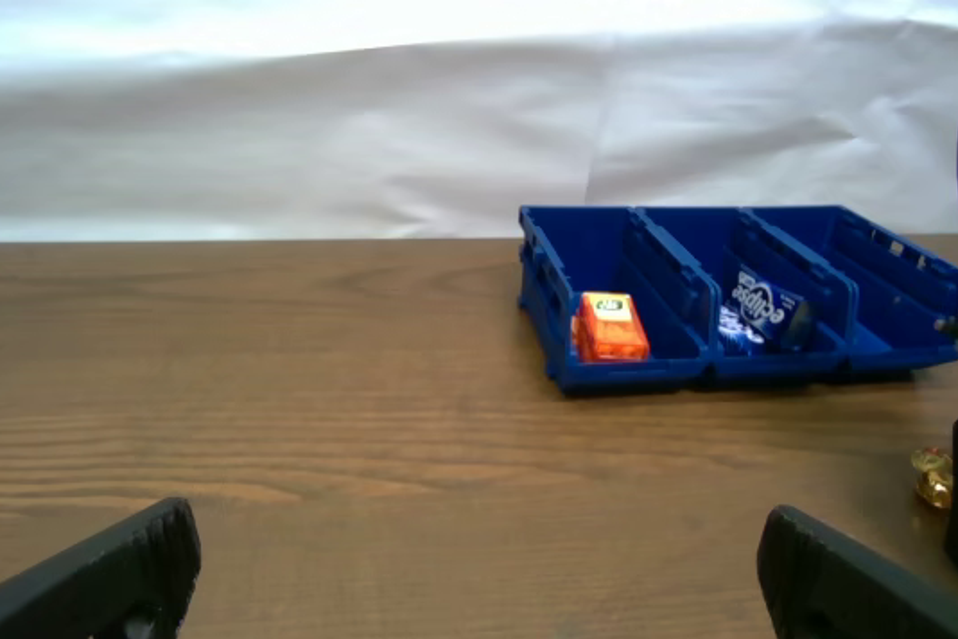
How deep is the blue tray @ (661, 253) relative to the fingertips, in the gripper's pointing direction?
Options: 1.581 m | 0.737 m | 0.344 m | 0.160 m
0.344 m
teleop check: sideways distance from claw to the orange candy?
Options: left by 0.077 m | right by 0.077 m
right by 0.077 m
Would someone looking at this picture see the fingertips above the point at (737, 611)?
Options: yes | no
yes
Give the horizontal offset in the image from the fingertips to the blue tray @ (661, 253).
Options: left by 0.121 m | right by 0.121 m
right by 0.121 m
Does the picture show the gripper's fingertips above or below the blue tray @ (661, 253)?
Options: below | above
below
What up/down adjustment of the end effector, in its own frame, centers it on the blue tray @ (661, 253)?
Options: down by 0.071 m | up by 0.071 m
down by 0.071 m
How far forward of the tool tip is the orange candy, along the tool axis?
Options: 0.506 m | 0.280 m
0.280 m
